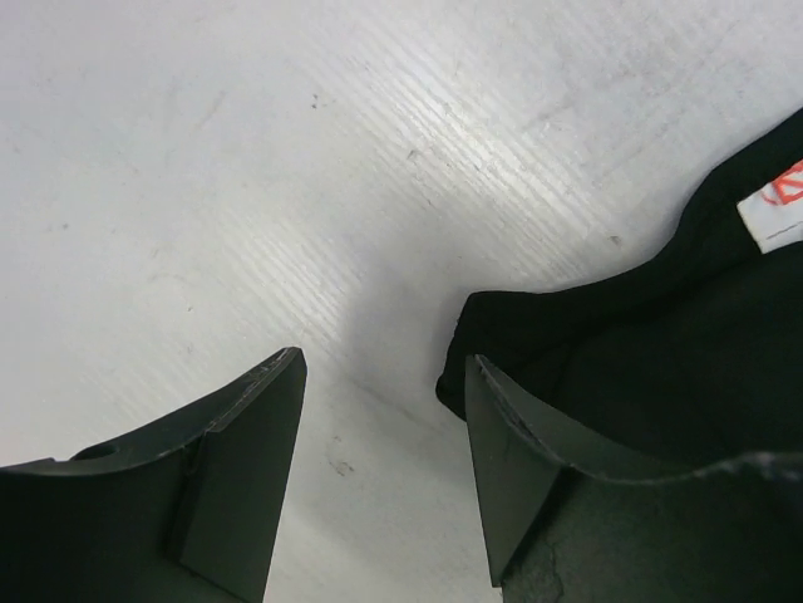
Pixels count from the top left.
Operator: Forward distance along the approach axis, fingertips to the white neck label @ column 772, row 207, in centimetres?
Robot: around 4 cm
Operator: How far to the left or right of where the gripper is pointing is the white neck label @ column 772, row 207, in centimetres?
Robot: 12 cm to the right
